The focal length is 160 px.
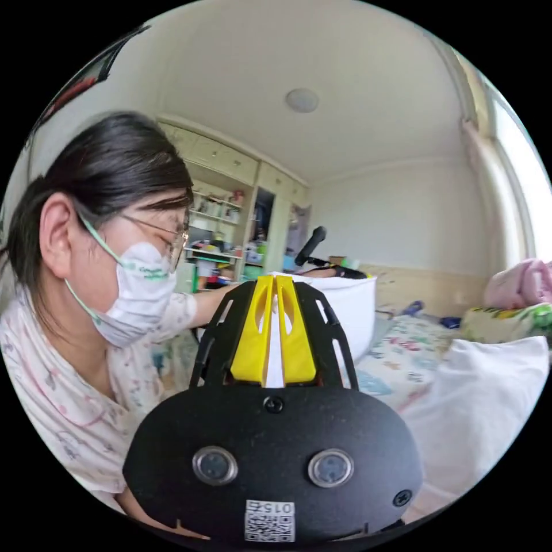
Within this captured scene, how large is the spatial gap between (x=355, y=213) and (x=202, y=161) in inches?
147.22

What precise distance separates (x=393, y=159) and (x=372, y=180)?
0.792 meters

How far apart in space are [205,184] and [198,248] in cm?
178.8

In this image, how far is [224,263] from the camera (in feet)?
12.140

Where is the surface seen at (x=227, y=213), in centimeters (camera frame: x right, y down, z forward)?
(-118.6, -173.6, 391.9)

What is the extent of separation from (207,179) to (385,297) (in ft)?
15.752

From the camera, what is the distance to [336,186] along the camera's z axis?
3865 mm

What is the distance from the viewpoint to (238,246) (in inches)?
147.85

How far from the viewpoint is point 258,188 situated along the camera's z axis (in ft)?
12.251

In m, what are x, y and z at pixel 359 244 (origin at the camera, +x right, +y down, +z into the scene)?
(1.974, -0.846, 3.417)

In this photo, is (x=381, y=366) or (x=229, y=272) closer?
(x=381, y=366)

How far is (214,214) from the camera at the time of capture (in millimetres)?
3704

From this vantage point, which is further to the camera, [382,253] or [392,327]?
[382,253]

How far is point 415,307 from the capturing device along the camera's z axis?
88.21 inches

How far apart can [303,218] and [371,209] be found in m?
2.025

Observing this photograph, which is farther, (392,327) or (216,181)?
(216,181)

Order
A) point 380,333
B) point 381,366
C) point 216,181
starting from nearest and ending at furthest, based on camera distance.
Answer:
point 381,366
point 380,333
point 216,181

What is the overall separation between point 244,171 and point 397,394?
448.7 cm

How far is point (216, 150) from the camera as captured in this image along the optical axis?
2.900 m

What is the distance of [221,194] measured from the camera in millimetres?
3825

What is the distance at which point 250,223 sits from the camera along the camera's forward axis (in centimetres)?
376.4

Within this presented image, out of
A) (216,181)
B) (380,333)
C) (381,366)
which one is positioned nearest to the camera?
(381,366)

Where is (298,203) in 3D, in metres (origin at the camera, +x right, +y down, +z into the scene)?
(0.734, -2.253, 4.444)
